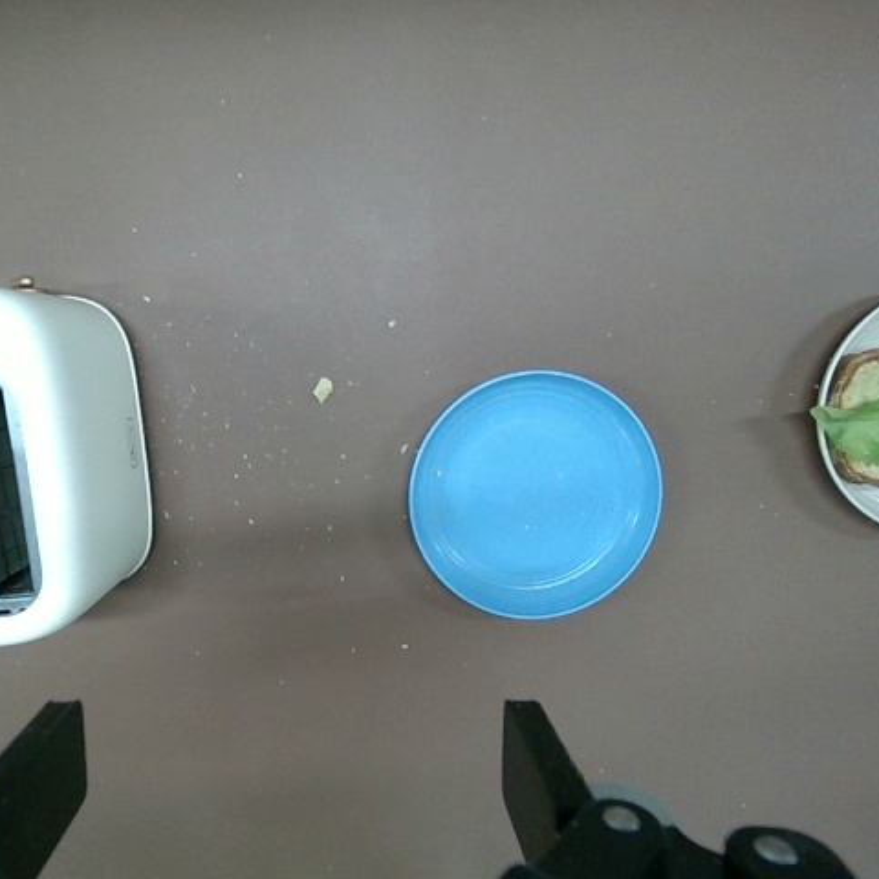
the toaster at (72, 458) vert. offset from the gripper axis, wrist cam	up: 3.2 centimeters
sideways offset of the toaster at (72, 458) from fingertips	left: 15.5 centimeters
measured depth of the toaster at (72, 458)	43.4 centimeters
